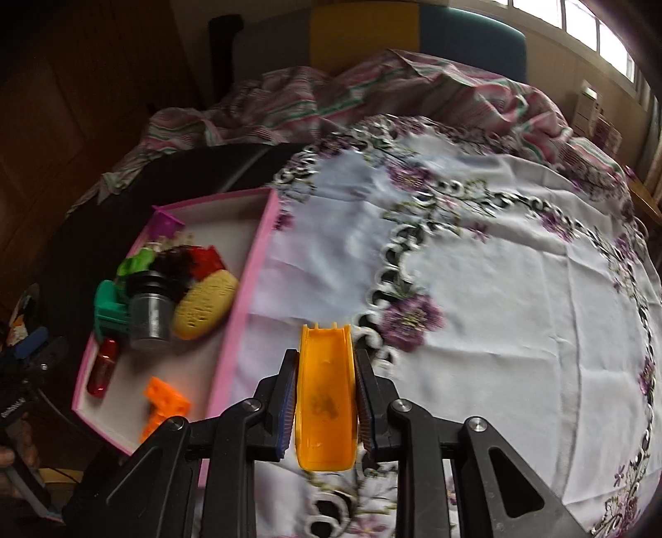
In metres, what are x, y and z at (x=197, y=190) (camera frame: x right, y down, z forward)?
(-0.219, -0.170, 0.372)

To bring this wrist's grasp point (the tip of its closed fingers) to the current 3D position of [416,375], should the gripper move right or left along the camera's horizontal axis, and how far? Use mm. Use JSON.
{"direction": "right", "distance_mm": 70}

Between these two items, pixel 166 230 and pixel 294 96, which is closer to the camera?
pixel 166 230

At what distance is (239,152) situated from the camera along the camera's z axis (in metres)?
0.430

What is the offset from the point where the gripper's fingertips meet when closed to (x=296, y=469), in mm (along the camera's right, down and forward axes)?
(-21, 93, 19)

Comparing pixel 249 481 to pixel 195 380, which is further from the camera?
pixel 195 380

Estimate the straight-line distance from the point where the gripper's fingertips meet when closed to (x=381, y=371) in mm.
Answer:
76

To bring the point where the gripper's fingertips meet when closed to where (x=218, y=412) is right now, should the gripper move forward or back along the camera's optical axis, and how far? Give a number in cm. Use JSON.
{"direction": "forward", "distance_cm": 2.3}

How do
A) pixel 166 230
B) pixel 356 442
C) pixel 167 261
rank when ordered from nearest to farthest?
1. pixel 356 442
2. pixel 167 261
3. pixel 166 230

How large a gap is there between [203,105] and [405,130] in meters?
1.436

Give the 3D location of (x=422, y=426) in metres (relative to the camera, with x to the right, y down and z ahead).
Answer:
(0.030, 0.041, 0.065)

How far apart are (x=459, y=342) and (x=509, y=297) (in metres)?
0.079

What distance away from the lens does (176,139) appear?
52.8 cm

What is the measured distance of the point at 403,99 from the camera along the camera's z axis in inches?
16.54

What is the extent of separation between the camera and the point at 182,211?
29.6 cm

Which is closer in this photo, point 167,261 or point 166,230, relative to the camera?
point 167,261

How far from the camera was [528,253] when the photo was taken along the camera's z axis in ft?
0.743

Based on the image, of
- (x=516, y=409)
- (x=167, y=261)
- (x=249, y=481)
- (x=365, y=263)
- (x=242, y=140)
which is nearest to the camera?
(x=249, y=481)

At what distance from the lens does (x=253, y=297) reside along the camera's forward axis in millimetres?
229

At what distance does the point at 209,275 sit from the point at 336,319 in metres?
0.122

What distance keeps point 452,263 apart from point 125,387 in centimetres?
36.0

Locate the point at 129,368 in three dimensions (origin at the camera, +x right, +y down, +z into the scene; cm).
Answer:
(-20.5, 8.3, 19.8)

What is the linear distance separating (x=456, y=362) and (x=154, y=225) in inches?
14.61

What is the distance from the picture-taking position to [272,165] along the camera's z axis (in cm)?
36.9

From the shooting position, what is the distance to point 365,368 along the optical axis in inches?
4.00

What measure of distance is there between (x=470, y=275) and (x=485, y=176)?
0.192 m

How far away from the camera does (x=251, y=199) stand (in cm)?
28.0
